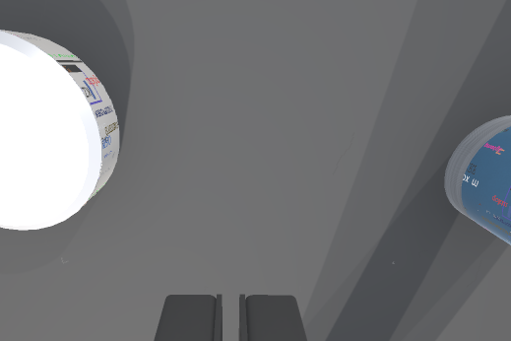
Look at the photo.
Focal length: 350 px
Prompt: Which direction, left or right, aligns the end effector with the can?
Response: left

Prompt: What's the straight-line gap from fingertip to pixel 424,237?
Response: 16 cm

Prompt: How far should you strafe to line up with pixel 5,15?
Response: left: 10 cm

